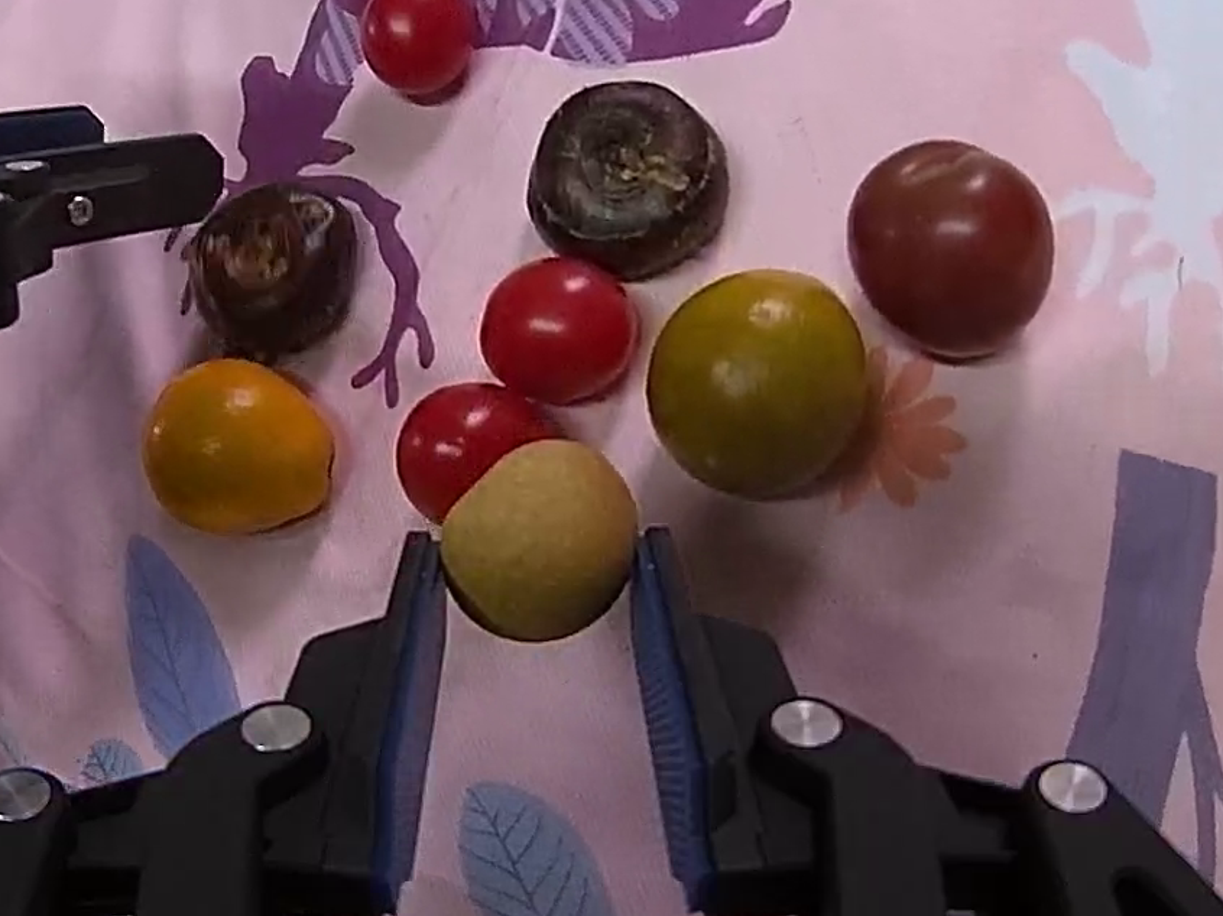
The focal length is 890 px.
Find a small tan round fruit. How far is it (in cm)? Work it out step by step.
Position in the image: (542, 535)
Endpoints: (471, 616), (616, 471)
Apparent size = sqrt((616 - 471)**2 + (616 - 471)**2) = 205 px
True size ~ 2.7 cm
Depth = focal length * true size / apparent size = 890 * 2.7 / 205 = 11.7 cm
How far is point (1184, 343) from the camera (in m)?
0.147
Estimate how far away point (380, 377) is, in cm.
20.0
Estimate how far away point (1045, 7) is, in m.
0.184
